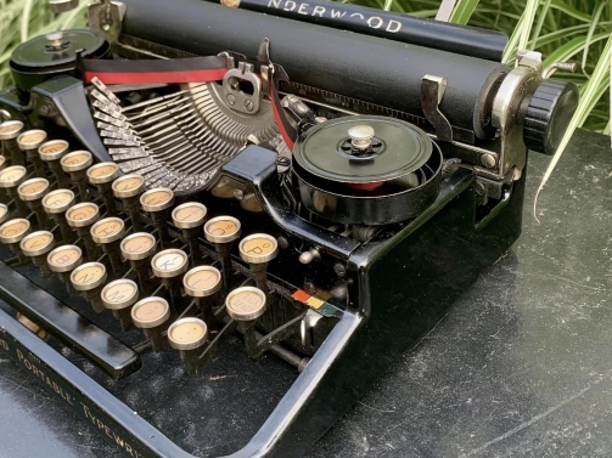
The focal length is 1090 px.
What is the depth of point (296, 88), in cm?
43.3
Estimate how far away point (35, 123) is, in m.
0.500
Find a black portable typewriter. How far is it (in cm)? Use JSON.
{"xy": [229, 214], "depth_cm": 41.4}
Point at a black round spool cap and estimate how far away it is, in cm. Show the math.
Pixel: (380, 165)
Opposite edges: (292, 170), (441, 174)
Apparent size = sqrt((441 - 292)^2 + (174 - 170)^2) = 149 px
Actual size: about 5.1 cm
Distance from the camera = focal length * actual size / apparent size = 1090 * 5.1 / 149 = 37.3 cm
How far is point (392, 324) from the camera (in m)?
0.393
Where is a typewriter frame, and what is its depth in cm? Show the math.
Pixel: (329, 378)
Opposite edges: (32, 373), (518, 232)
Apparent size = sqrt((518 - 32)^2 + (373 - 232)^2) = 506 px
Actual size: about 17.9 cm
Distance from the camera = focal length * actual size / apparent size = 1090 * 17.9 / 506 = 38.6 cm
